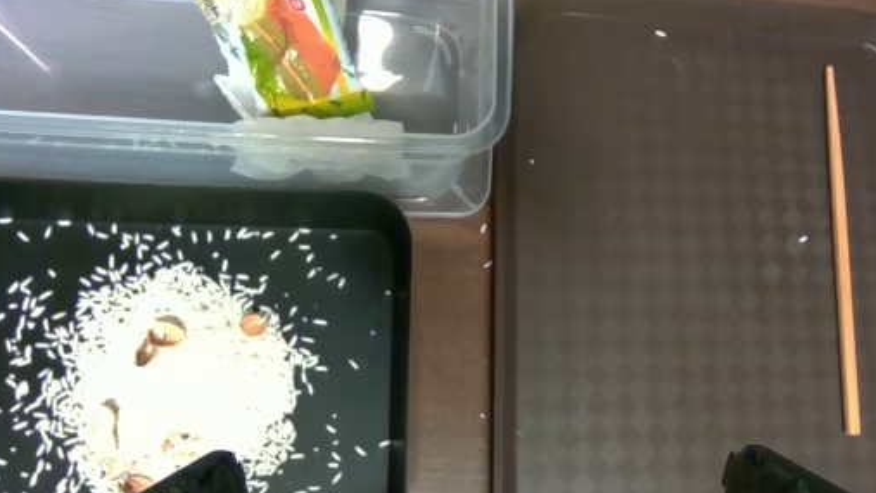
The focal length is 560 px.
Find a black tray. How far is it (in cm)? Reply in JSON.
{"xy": [358, 236], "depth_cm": 31.9}
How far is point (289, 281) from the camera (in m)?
0.309
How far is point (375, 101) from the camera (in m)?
0.333
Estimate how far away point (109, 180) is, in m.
0.277
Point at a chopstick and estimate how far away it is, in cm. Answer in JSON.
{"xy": [842, 244], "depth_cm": 35.4}
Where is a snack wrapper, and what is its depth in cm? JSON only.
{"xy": [265, 4], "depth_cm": 25.1}
